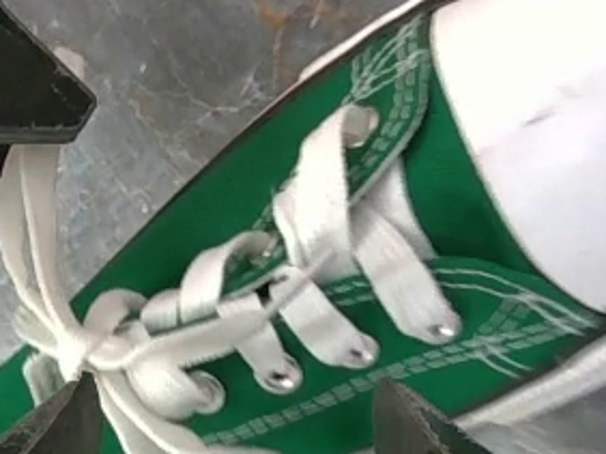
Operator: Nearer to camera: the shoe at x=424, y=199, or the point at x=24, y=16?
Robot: The shoe at x=424, y=199
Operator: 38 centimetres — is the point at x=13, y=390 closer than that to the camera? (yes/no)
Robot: Yes
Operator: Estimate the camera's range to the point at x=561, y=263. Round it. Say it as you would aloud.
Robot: Sixteen centimetres
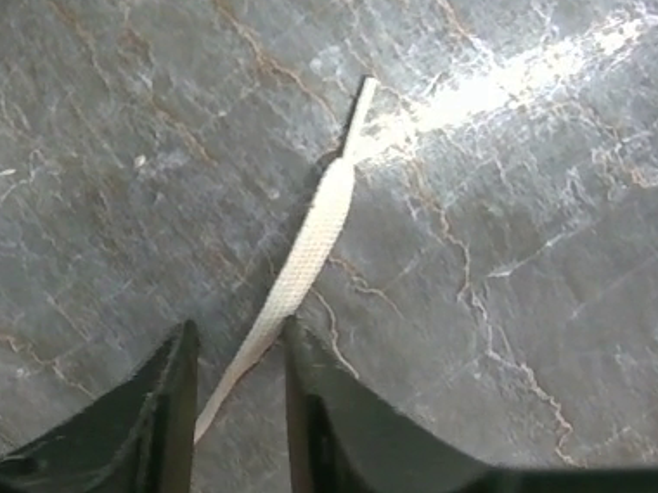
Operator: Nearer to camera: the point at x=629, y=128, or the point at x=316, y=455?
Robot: The point at x=316, y=455
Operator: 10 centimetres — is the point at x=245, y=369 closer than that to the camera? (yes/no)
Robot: No
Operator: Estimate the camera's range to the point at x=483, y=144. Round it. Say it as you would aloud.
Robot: Fourteen centimetres
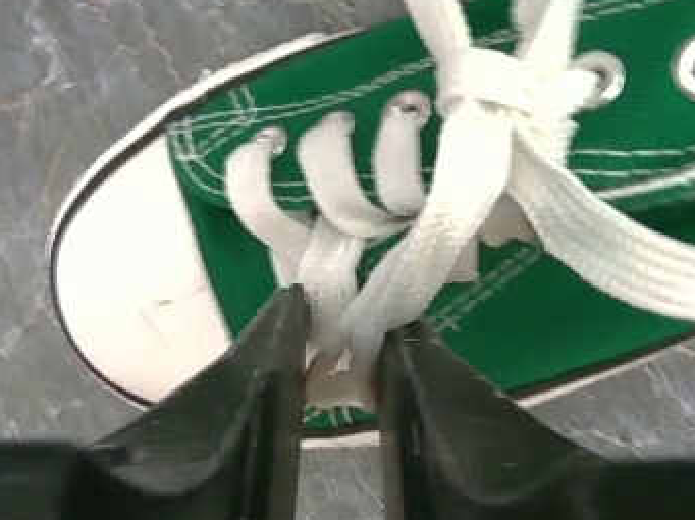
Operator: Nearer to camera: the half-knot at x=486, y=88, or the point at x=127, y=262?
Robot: The half-knot at x=486, y=88
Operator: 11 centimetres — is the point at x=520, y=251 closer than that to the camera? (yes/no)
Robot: No
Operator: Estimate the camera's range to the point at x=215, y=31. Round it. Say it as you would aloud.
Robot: Twenty-one centimetres
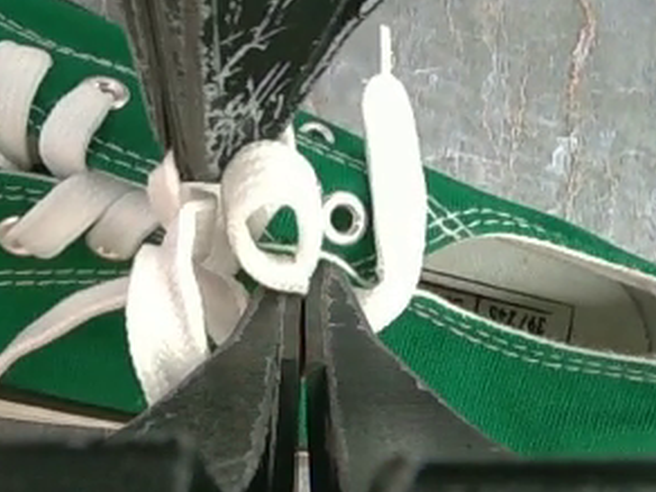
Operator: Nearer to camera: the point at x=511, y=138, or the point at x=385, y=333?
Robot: The point at x=385, y=333
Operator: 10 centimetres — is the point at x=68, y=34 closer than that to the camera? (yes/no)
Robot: No
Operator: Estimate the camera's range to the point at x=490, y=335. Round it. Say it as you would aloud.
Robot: Eighteen centimetres
